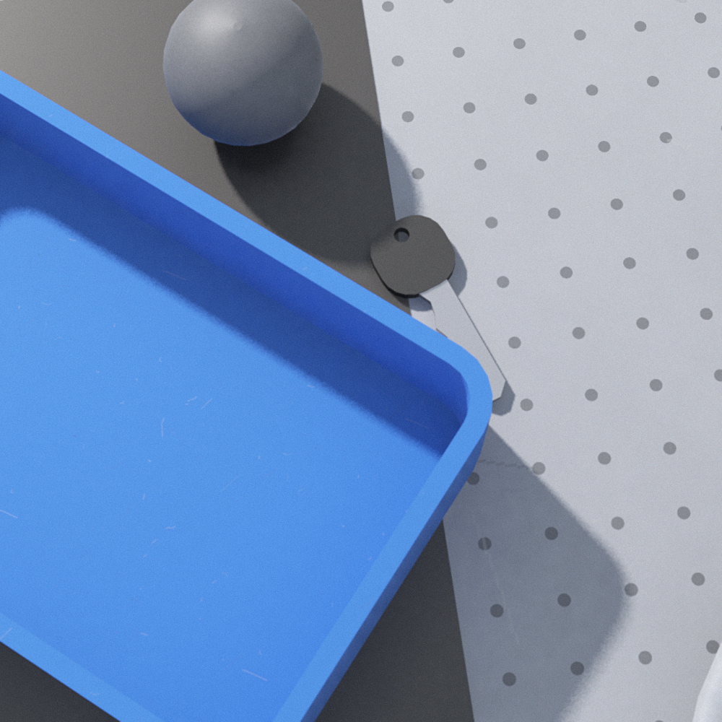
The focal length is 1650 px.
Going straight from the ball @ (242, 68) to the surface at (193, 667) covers 14.1 cm.
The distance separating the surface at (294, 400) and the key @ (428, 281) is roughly 4.5 cm.
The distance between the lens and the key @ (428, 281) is 41.4 cm.
